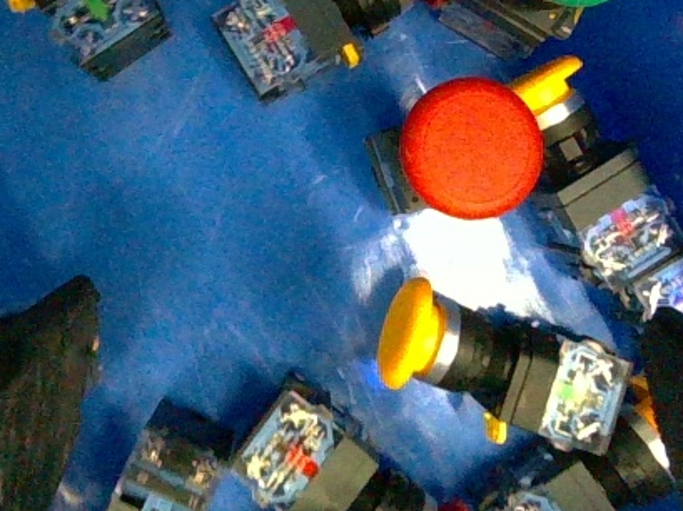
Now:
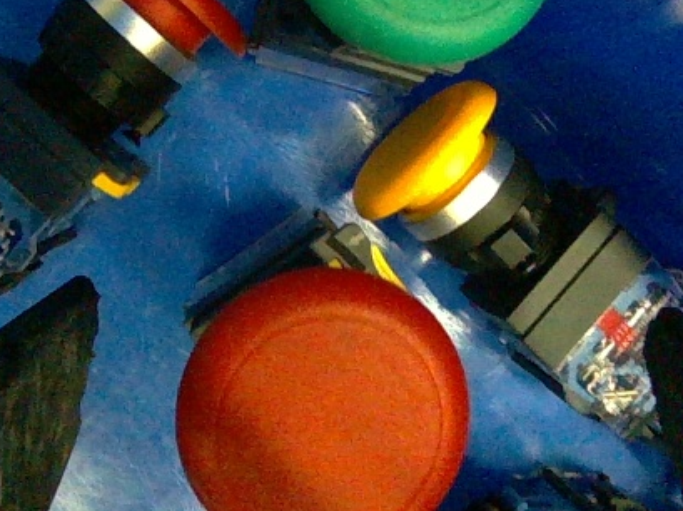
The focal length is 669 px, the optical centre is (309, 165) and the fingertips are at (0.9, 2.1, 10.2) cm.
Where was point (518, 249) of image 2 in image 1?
[574, 151]
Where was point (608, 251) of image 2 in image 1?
[627, 172]
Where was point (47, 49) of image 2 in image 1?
out of view
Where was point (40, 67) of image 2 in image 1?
out of view
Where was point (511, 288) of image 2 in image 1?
[564, 176]
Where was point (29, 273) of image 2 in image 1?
[282, 98]
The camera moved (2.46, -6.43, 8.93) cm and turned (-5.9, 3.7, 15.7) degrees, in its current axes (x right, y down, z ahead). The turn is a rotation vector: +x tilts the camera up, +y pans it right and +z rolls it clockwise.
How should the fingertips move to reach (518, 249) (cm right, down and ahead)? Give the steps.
Match in image 1: (574, 151)
Lens distortion: small
Without the rotation = (574, 151) rotated by (5.9, -3.7, -15.7) degrees = (506, 19)
Disparity in y = 19 - 249 = -230 px
Pixels from centre = 19 - 165 = -146 px
Depth = (focal length * move down - pixels from centre * move ahead) / disparity = (669 * (-6.43) - (-146) * 8.93) / (-230) = (-4301.67 - (-1303.78)) / (-230) = -2997.89 / (-230) = 13.0 cm
Right of the camera = (x - centre x) * depth / focal length = (518 - 309) * 13.0 / 669 = 4.1 cm
Down from the camera = (y - centre y) * depth / focal length = (249 - 165) * 13.0 / 669 = 1.6 cm
Offset = (right, down, depth) - fingertips = (4.1, 1.6, 13.0) - (0.9, 2.1, 10.2) = (3.2, -0.5, 2.8) cm
If I closed now, would that point be between the fingertips? no
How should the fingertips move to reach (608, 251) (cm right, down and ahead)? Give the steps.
Match in image 1: (627, 172)
Lens distortion: small
Without the rotation = (627, 172) rotated by (5.9, -3.7, -15.7) degrees = (560, 25)
Disparity in y = 25 - 251 = -226 px
Pixels from centre = 25 - 165 = -140 px
Depth = (focal length * move down - pixels from centre * move ahead) / disparity = (669 * (-6.43) - (-140) * 8.93) / (-226) = (-4301.67 - (-1250.2)) / (-226) = -3051.47 / (-226) = 13.5 cm
Right of the camera = (x - centre x) * depth / focal length = (608 - 309) * 13.5 / 669 = 6.0 cm
Down from the camera = (y - centre y) * depth / focal length = (251 - 165) * 13.5 / 669 = 1.7 cm
Offset = (right, down, depth) - fingertips = (6.0, 1.7, 13.5) - (0.9, 2.1, 10.2) = (5.1, -0.4, 3.3) cm
If I closed now, would that point be between the fingertips? no
